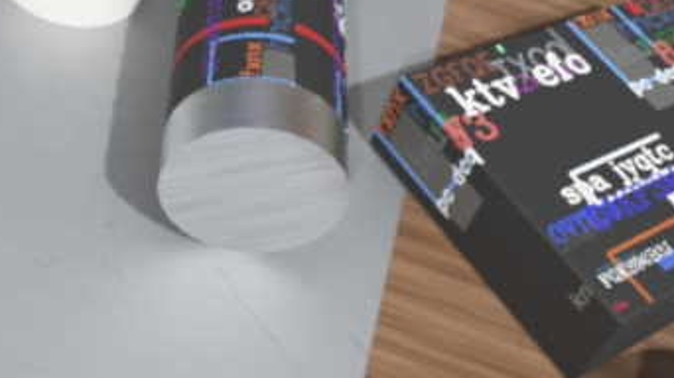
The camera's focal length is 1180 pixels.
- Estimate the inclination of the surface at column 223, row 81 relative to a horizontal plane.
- about 34 degrees
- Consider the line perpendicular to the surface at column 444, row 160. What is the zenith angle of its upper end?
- about 90 degrees
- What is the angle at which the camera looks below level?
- about 46 degrees
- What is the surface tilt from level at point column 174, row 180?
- about 90 degrees
